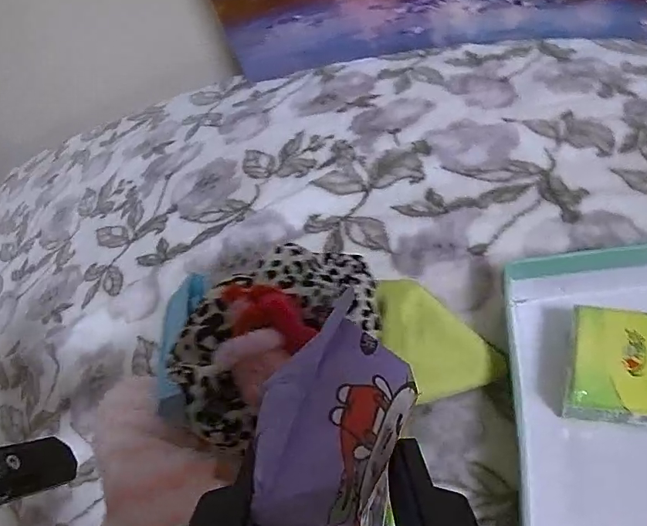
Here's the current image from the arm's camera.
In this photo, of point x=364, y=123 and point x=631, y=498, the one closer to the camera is point x=631, y=498.
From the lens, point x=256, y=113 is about 43 centimeters away.
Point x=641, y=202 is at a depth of 23 centimeters.
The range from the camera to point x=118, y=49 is 53 centimeters.
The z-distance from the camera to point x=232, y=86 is 49 centimeters.
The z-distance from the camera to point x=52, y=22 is 50 centimeters.
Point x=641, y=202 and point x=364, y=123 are 21 centimeters apart.
